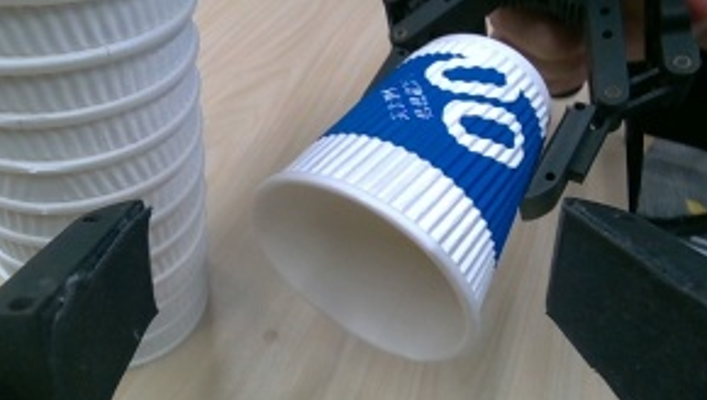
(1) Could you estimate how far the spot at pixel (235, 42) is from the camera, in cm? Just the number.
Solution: 40.2
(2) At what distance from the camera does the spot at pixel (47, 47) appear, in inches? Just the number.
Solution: 4.3
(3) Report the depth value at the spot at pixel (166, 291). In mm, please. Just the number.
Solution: 189
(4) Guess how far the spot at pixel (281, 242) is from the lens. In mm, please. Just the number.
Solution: 163
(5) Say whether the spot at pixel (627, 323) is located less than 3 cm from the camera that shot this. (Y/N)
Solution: N
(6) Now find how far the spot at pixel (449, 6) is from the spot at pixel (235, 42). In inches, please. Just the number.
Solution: 9.3
